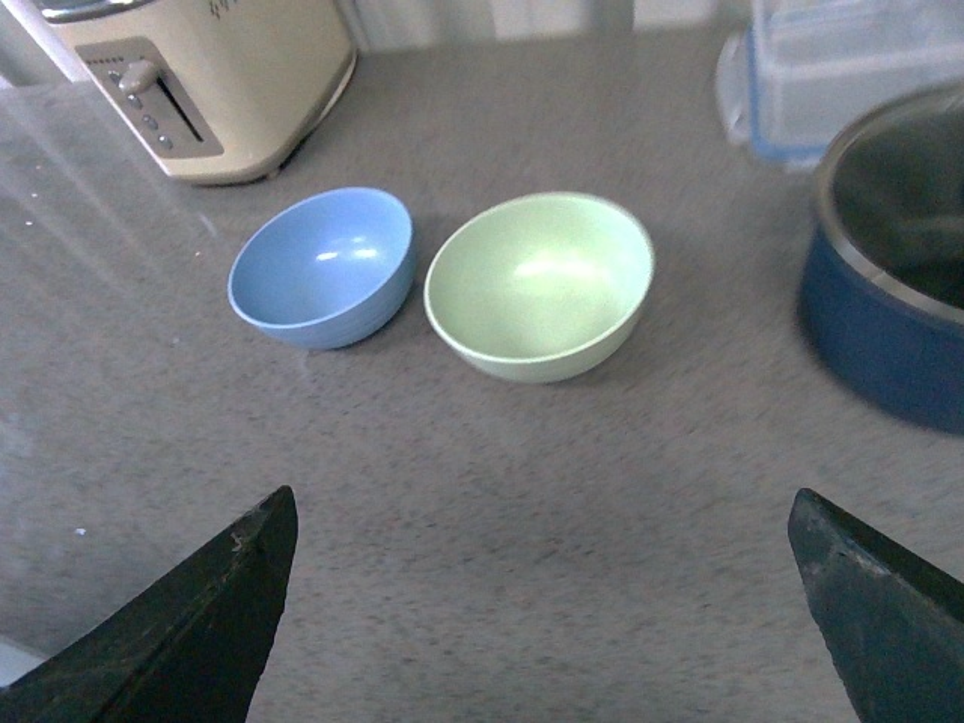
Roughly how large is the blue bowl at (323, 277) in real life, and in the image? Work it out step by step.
Real span ≈ 12.6 cm
Opposite edges: (240, 316), (411, 230)
Apparent span = √((411 − 240)² + (316 − 230)²) = 191 px
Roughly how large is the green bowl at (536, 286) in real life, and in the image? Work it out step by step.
Real span ≈ 12.9 cm
Opposite edges: (425, 287), (648, 287)
Apparent span = 648 − 425 = 223 px
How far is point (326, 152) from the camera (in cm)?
59.2
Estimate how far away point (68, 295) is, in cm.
54.5
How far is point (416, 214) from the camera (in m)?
0.497
